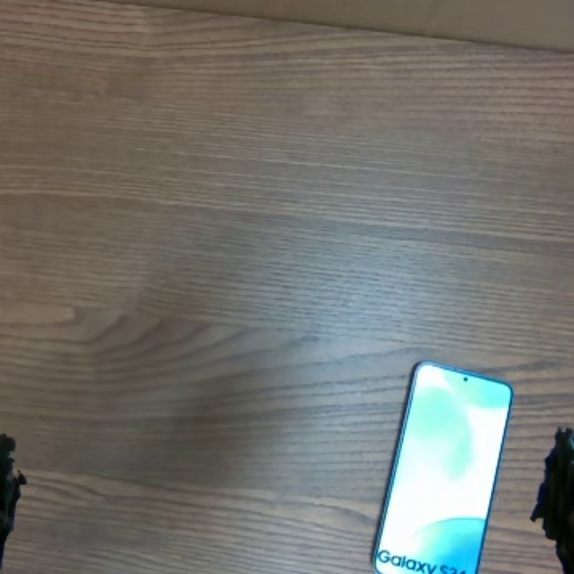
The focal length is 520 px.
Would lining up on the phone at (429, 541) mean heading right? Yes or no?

yes

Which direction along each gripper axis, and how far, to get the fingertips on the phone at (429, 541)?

0.121 m to the right; 0.258 m down; 0.185 m forward

